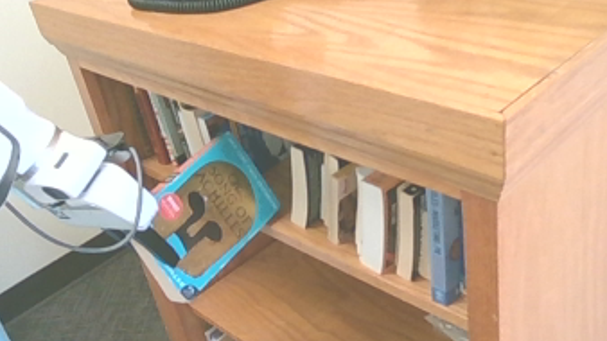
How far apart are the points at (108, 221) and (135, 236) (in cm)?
4.5
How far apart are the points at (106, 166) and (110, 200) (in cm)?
3.9
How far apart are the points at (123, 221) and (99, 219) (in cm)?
5.1
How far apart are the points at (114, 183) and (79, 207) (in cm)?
9.4
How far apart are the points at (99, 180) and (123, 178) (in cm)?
2.4
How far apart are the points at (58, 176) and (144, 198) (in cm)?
9.0
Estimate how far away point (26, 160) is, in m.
0.738
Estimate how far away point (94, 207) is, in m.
0.790
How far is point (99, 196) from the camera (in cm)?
73.8
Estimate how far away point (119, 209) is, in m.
0.747
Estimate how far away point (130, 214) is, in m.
0.755
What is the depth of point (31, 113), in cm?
75.2
